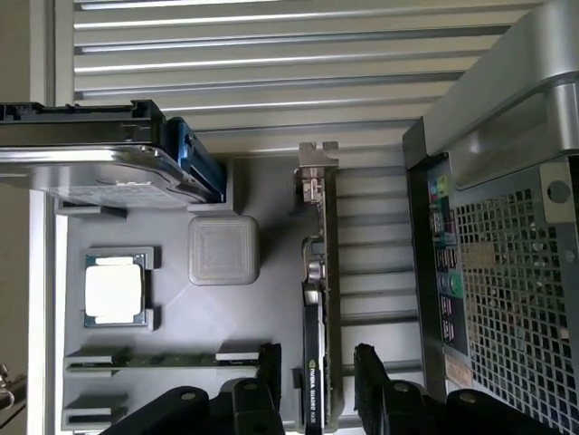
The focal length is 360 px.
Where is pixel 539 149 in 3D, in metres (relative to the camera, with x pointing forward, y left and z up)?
(0.151, -0.108, 0.031)

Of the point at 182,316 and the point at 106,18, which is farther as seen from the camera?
the point at 106,18

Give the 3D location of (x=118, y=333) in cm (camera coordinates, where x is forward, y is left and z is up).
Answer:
(27.5, 13.3, -8.7)

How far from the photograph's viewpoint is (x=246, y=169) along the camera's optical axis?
0.959 feet

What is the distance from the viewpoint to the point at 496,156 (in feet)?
0.635

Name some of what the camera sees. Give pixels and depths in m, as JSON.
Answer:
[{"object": "processor chip", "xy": [115, 290], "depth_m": 0.268}, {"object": "silver drive", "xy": [100, 171], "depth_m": 0.160}, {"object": "slatted metal table", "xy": [271, 53], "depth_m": 0.308}, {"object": "plain grey square block", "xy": [223, 251], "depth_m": 0.146}, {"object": "grey tray", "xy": [271, 208], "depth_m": 0.289}, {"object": "computer case", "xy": [506, 299], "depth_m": 0.188}]

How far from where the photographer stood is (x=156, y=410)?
0.093m

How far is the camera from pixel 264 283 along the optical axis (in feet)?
0.933

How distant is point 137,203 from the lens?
0.247m

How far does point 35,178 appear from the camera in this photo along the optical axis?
17.2cm

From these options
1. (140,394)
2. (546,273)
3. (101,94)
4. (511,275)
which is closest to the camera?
(546,273)

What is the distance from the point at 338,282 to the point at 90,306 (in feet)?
0.631

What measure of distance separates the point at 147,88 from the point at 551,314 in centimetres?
32.2

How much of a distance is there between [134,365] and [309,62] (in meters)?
0.279

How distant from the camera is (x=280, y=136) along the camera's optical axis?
30.1cm

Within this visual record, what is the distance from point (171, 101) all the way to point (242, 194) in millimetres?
104

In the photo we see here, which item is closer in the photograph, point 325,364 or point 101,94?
point 325,364

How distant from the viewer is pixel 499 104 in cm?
16.0
